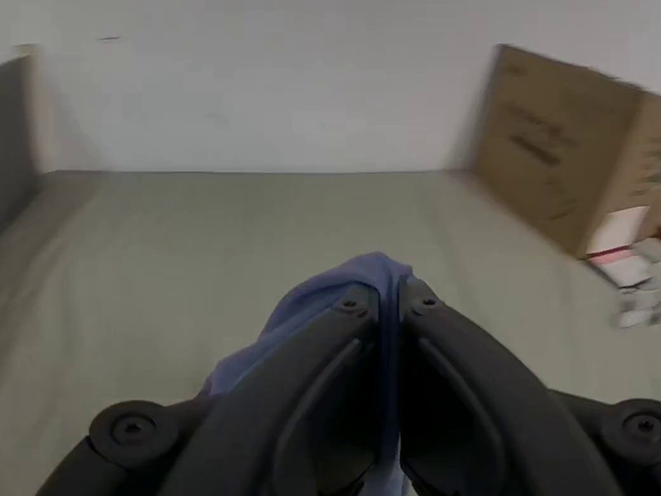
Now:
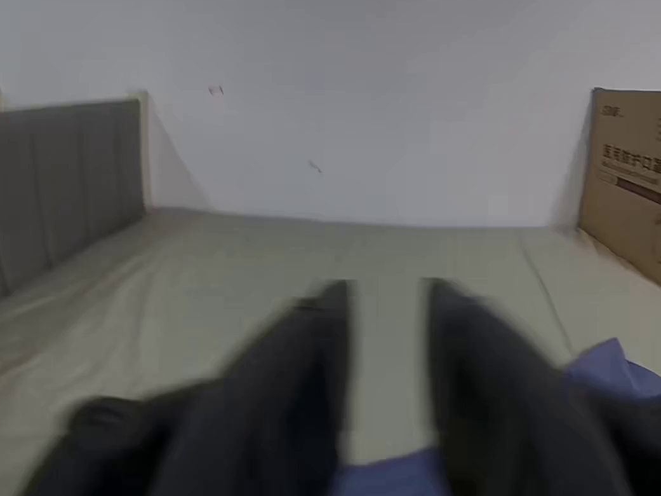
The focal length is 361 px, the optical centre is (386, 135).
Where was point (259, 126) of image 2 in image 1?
[154, 77]
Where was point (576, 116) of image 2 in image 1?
[479, 67]
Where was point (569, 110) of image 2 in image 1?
[472, 63]
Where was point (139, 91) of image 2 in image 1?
[27, 47]
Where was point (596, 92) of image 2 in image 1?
[502, 48]
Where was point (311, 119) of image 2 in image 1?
[210, 68]
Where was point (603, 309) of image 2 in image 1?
[499, 265]
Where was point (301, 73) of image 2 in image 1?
[199, 18]
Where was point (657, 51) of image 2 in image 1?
[565, 14]
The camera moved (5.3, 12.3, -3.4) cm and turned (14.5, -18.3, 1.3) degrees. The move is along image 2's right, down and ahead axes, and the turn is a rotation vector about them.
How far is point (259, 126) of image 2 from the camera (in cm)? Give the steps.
Match in image 1: (154, 77)
Lens distortion: too large to triangulate
Estimated depth: about 108.9 cm
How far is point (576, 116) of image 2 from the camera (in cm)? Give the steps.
Match in image 1: (479, 67)
Lens distortion: too large to triangulate
Estimated depth: about 116.1 cm
